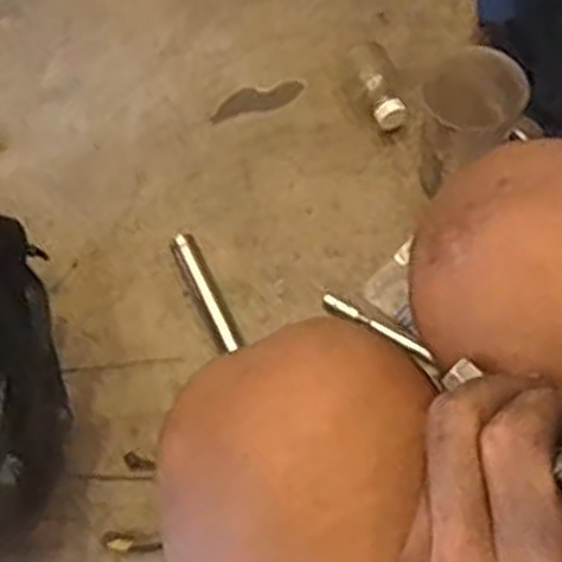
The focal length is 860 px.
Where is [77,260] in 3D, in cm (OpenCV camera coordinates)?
(-19.9, -2.0, 84.6)

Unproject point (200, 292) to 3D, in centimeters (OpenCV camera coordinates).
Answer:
(-7.4, 1.1, 79.5)

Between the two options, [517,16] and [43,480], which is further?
[517,16]

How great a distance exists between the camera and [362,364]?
0.981 ft

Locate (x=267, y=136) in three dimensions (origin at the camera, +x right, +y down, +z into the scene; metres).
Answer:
(-0.014, -0.152, 0.908)

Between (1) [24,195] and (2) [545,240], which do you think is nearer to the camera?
(2) [545,240]

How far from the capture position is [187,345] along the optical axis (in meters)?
0.794

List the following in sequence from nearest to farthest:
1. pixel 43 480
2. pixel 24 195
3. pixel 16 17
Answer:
pixel 43 480, pixel 24 195, pixel 16 17

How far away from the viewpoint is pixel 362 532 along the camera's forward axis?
273 millimetres

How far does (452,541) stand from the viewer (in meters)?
0.221

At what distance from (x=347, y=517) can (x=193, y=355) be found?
52.8 centimetres

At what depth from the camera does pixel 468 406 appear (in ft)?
0.768

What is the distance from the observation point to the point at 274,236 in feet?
2.771

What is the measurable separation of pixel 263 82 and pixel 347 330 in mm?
679

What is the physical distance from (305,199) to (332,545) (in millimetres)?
616

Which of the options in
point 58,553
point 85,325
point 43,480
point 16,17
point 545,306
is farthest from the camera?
point 16,17

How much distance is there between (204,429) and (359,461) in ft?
0.180

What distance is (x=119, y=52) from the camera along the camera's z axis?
0.984m

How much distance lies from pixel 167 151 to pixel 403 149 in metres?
0.247

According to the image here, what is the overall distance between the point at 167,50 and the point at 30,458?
20.90 inches

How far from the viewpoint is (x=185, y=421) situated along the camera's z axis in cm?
30.5

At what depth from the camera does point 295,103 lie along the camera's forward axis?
3.054ft
